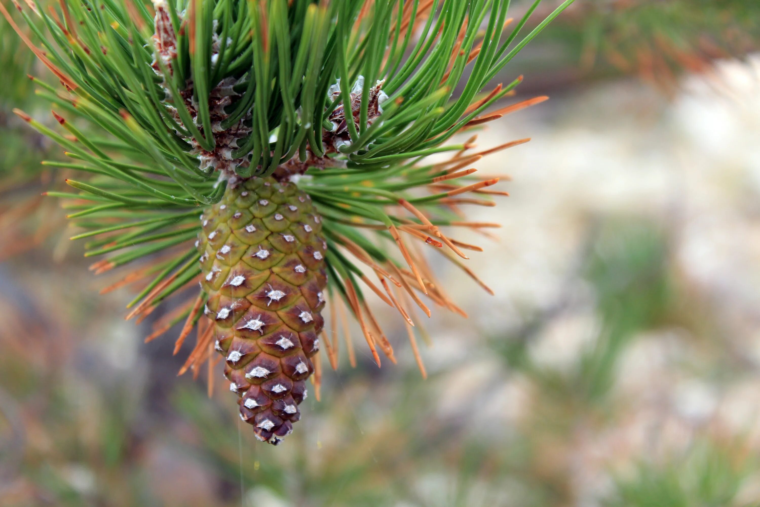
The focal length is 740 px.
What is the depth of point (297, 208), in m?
0.228
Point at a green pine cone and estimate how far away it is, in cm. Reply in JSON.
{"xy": [264, 295], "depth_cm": 21.4}
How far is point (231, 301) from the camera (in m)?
0.216
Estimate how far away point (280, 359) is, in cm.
21.4
